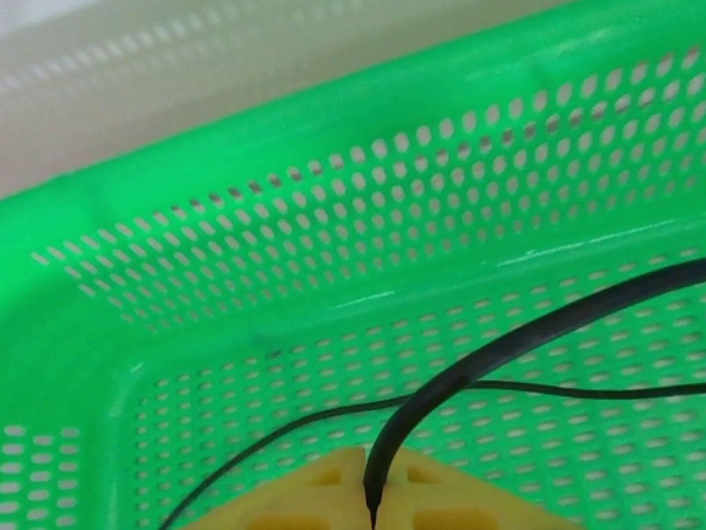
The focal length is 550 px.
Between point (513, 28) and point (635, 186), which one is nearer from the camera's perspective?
point (513, 28)

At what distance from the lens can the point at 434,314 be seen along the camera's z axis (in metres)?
0.226

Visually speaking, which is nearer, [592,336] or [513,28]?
[513,28]

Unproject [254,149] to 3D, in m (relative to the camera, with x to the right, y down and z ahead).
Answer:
(-0.030, -0.036, 0.169)

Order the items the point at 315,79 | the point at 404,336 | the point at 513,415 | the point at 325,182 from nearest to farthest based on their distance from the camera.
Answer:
the point at 325,182 < the point at 513,415 < the point at 404,336 < the point at 315,79

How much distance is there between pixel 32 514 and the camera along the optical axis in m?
0.214

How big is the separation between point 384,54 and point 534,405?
0.170 m

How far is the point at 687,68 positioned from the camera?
157 mm

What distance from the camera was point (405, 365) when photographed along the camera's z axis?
0.732 ft

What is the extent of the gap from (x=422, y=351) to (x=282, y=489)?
0.151m

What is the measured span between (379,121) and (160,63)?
14.4 cm

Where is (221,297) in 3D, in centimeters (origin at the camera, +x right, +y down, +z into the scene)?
(-5.5, 1.4, 23.1)

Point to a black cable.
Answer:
(547, 326)

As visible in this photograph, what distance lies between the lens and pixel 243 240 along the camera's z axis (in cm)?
20.4

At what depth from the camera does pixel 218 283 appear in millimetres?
224

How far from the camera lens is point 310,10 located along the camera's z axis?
23.4 cm

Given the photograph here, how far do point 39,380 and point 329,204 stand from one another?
0.144 m

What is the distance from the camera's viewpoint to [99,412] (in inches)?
9.80
